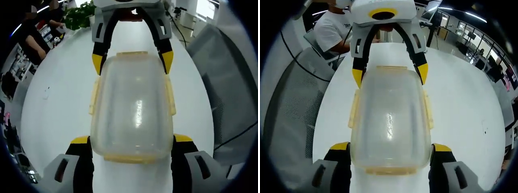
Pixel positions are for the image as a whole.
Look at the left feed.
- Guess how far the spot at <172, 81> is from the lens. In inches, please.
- The spot at <172, 81> sits about 8 inches away.
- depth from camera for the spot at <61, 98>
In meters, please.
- The camera is 0.21 meters from the spot at <61, 98>.
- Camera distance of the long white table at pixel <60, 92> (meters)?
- Roughly 0.23 meters from the viewpoint.
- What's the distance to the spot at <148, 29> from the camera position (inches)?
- It's 13 inches away.
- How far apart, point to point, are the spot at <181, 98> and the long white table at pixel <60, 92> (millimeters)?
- It's about 375 millimeters.
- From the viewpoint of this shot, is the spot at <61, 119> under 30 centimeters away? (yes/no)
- Yes
